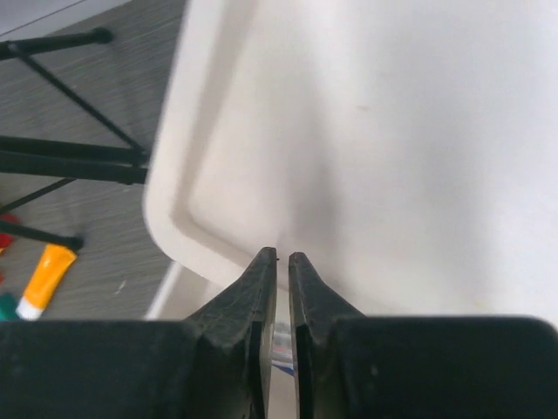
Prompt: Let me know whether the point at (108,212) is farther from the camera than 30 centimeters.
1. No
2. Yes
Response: 2

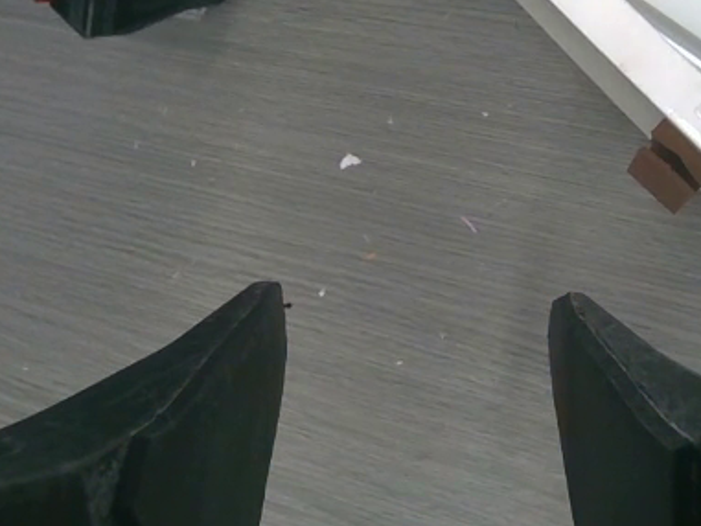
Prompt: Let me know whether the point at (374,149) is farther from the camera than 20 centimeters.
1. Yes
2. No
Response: 1

